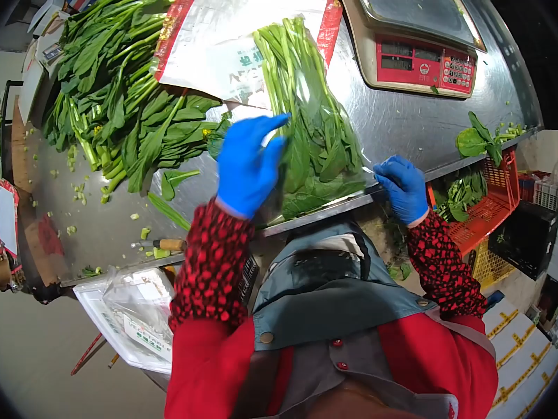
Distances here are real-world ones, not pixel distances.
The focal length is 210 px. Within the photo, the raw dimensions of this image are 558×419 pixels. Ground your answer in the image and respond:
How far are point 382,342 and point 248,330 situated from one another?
0.15m

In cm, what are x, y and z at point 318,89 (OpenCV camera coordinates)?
(6.2, -18.1, 28.5)

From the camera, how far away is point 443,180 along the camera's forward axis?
636 mm

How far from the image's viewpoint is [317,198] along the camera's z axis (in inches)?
13.98

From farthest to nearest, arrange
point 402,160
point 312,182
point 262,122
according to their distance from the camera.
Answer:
point 312,182 → point 402,160 → point 262,122

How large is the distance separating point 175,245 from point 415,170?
47.3 cm

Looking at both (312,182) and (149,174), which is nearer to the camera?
(312,182)

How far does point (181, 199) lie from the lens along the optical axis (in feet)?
1.41

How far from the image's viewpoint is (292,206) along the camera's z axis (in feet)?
1.19

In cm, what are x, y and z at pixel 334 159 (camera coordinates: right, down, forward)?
(8.4, -7.5, 31.2)

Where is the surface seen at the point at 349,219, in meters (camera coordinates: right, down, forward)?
(0.261, 0.036, 0.767)

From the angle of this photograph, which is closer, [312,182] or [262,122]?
[262,122]

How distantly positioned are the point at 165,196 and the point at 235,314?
0.29 metres

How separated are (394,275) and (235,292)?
1.37 metres

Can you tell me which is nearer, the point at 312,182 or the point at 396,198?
the point at 396,198

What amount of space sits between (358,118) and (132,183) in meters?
0.48

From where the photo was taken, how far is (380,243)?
117.8 cm

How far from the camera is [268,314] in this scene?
0.782ft

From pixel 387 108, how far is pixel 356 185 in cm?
17.9

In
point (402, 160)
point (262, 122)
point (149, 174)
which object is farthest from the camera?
point (149, 174)

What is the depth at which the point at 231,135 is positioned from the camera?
0.833 ft

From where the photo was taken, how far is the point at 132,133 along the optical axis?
0.35 meters

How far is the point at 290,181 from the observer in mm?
344
